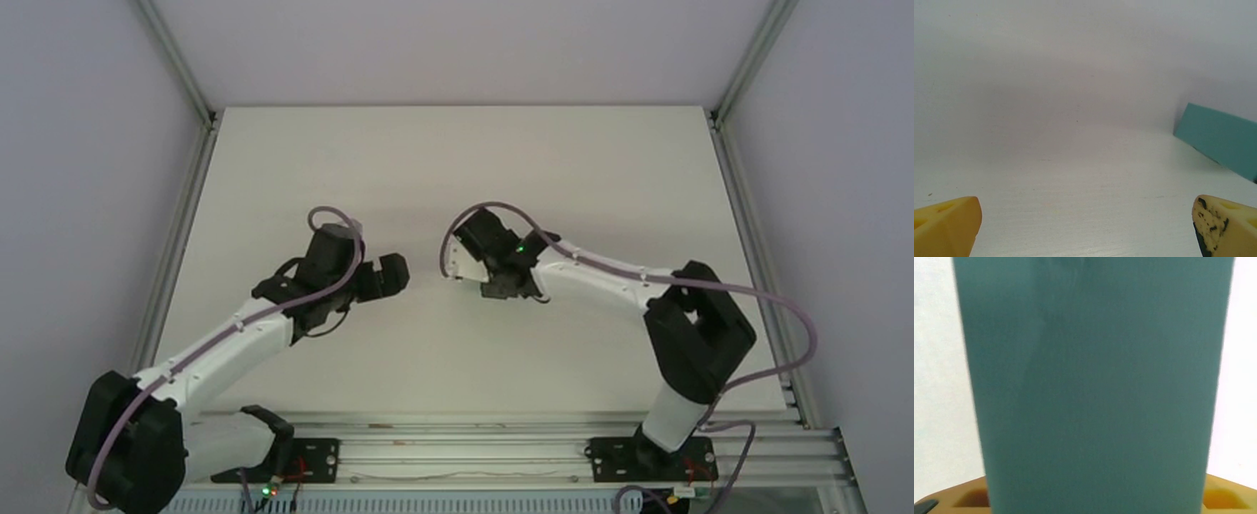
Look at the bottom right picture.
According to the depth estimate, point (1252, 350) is 9.6 in from the camera.
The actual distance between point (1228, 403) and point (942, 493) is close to 10.4 in.
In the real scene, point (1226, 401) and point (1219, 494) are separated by 8.3 in, point to point.
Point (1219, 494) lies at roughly 2.7 in from the camera.
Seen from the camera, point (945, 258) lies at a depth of 4.3 in.
